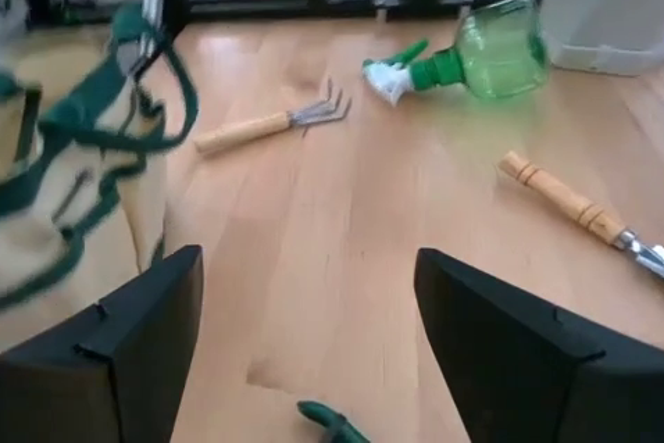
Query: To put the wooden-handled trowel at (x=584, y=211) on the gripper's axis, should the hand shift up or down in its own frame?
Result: down
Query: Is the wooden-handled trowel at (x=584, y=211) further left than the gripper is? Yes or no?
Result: No.
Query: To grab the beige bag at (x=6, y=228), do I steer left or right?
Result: left
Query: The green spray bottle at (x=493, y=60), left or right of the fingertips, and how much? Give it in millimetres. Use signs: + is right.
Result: 190
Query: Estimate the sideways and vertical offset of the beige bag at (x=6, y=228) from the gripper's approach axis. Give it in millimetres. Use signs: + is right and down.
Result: (-124, 26)
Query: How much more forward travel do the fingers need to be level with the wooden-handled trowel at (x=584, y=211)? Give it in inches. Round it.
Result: 7
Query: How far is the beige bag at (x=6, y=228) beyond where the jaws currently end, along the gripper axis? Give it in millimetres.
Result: 78
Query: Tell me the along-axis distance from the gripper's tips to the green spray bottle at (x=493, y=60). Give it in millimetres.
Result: 326
